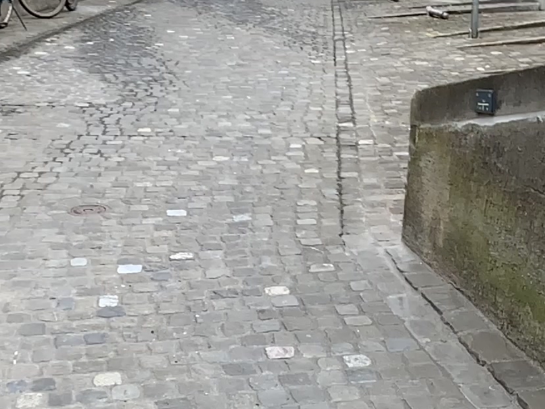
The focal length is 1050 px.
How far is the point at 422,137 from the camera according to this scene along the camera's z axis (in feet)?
13.3

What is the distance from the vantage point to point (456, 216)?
12.6 feet

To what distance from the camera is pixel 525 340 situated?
3.34 metres

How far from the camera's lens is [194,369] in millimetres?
3237

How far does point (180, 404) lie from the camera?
3.03m

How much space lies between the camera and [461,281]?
3810 millimetres

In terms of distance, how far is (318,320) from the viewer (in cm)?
360

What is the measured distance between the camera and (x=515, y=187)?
3.45 metres

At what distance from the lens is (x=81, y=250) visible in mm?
4239
